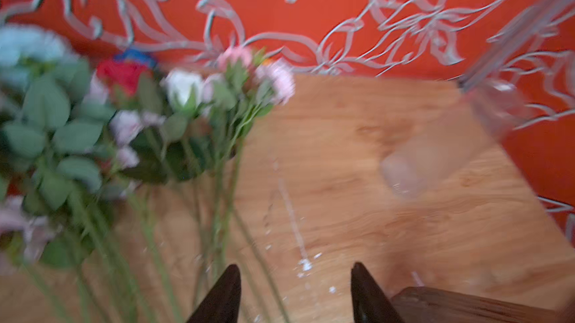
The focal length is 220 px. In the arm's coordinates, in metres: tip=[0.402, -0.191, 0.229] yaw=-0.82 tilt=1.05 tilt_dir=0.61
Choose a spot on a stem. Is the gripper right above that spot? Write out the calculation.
Stem: pixel (237, 216)
Spot straight below the gripper: (248, 291)
Offset right in the image ≈ -0.025 m
Offset up in the image ≈ 0.086 m
Image right, in the arm's axes = (cos(yaw), sin(yaw)) = (cos(-0.82), sin(-0.82)) = (0.682, -0.731)
Image up, in the arm's axes = (-sin(yaw), cos(yaw)) = (0.731, 0.682)
Move = offset right × image right + offset up × image up = -0.025 × (0.682, -0.731) + 0.086 × (0.731, 0.682) = (0.046, 0.077) m
New position = tip + move = (0.402, -0.191) + (0.046, 0.077) = (0.448, -0.114) m
Distance to move = √(0.046² + 0.077²) = 0.090 m
Lined up (within 0.02 m)? 0.090 ≥ 0.02, so no
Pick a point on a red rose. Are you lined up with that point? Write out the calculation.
Red rose: pixel (115, 72)
Spot straight below the gripper: (248, 291)
Offset right in the image ≈ -0.190 m
Offset up in the image ≈ 0.211 m
Image right, in the arm's axes = (cos(yaw), sin(yaw)) = (cos(-0.82), sin(-0.82)) = (0.682, -0.731)
Image up, in the arm's axes = (-sin(yaw), cos(yaw)) = (0.731, 0.682)
Move = offset right × image right + offset up × image up = -0.190 × (0.682, -0.731) + 0.211 × (0.731, 0.682) = (0.025, 0.283) m
New position = tip + move = (0.402, -0.191) + (0.025, 0.283) = (0.427, 0.092) m
Distance to move = √(0.025² + 0.283²) = 0.284 m
Lined up (within 0.02 m)? 0.284 ≥ 0.02, so no
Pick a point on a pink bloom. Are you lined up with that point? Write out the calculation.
Pink bloom: pixel (234, 52)
Spot straight below the gripper: (248, 291)
Offset right in the image ≈ -0.061 m
Offset up in the image ≈ 0.321 m
Image right, in the arm's axes = (cos(yaw), sin(yaw)) = (cos(-0.82), sin(-0.82)) = (0.682, -0.731)
Image up, in the arm's axes = (-sin(yaw), cos(yaw)) = (0.731, 0.682)
Move = offset right × image right + offset up × image up = -0.061 × (0.682, -0.731) + 0.321 × (0.731, 0.682) = (0.193, 0.264) m
New position = tip + move = (0.402, -0.191) + (0.193, 0.264) = (0.595, 0.073) m
Distance to move = √(0.193² + 0.264²) = 0.327 m
Lined up (within 0.02 m)? 0.327 ≥ 0.02, so no
